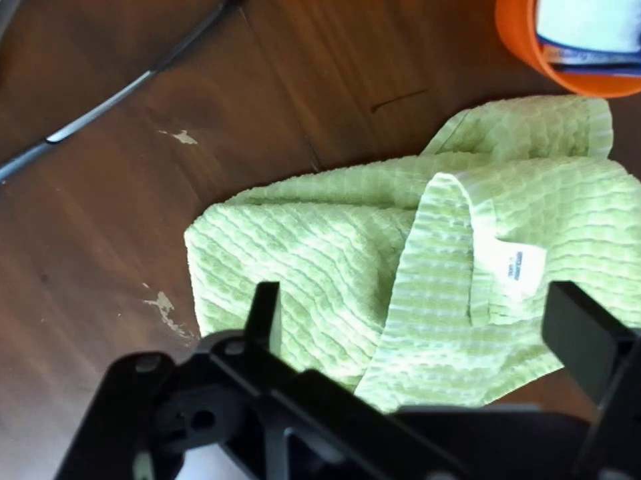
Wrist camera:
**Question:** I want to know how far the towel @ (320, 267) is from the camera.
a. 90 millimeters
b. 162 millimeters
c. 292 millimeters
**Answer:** c

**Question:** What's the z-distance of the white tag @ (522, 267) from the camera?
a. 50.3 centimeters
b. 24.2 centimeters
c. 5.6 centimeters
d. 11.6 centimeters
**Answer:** b

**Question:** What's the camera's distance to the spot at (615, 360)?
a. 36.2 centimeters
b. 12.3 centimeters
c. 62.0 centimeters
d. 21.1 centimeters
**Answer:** b

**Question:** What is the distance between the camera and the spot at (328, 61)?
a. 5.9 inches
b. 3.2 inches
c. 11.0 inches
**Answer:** c

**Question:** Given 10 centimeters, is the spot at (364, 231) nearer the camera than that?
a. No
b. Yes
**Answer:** a

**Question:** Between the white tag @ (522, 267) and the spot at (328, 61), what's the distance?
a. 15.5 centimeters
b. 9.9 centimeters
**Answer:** a

